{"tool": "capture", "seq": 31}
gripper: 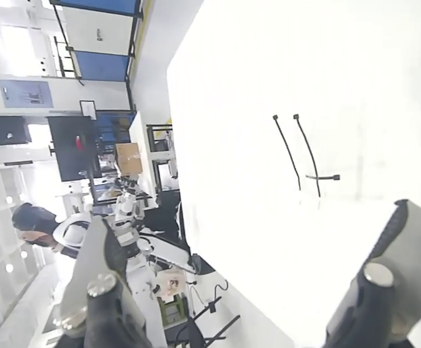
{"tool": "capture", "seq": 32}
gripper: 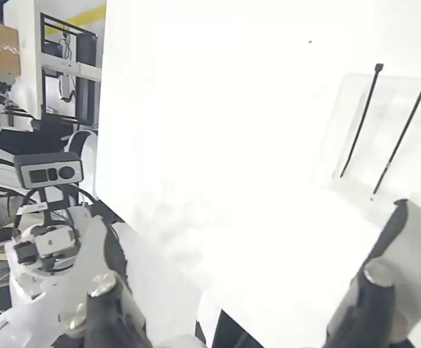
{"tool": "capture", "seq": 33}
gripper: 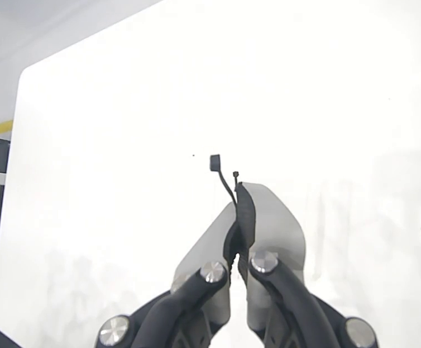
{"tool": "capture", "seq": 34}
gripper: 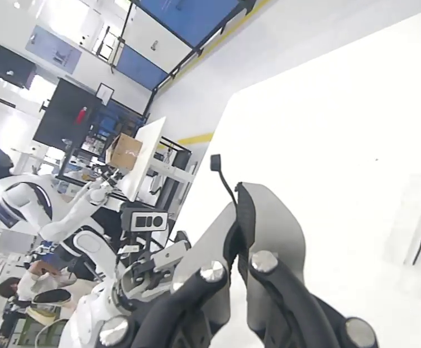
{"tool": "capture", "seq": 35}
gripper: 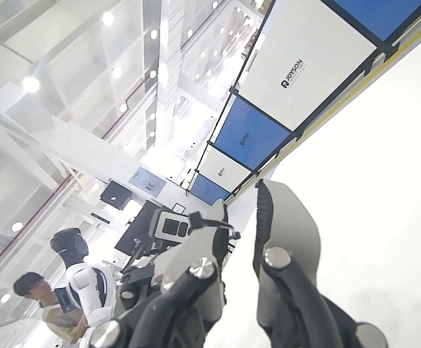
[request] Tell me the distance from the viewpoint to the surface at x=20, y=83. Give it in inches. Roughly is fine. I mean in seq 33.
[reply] Approx. 26 inches
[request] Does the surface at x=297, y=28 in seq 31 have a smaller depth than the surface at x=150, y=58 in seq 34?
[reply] Yes
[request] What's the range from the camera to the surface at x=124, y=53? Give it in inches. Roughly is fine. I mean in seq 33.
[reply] Approx. 17 inches
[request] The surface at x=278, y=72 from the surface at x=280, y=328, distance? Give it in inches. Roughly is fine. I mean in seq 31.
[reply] Approx. 15 inches
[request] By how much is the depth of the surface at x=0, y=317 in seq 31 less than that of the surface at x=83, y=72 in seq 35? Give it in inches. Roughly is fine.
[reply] 71 inches
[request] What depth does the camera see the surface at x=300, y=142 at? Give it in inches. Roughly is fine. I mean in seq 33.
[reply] Approx. 10 inches
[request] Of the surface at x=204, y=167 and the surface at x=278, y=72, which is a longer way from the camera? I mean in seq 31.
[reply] The surface at x=204, y=167
